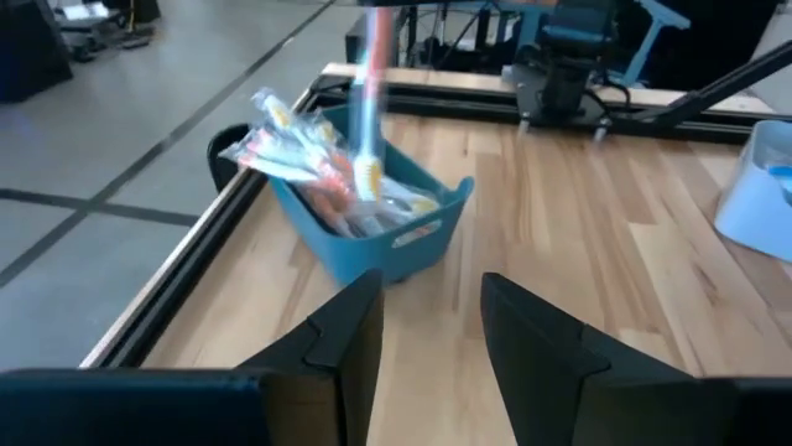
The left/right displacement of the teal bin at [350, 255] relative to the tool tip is five centimetres left.
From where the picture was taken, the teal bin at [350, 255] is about thirty-one centimetres away.
